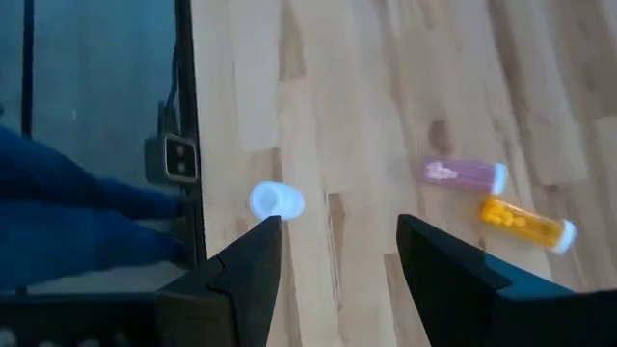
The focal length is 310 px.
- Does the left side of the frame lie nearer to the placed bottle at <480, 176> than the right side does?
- no
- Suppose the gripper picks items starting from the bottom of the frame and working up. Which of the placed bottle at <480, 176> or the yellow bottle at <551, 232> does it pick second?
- the placed bottle
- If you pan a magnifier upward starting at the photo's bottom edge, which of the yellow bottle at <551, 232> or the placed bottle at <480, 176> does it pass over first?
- the yellow bottle
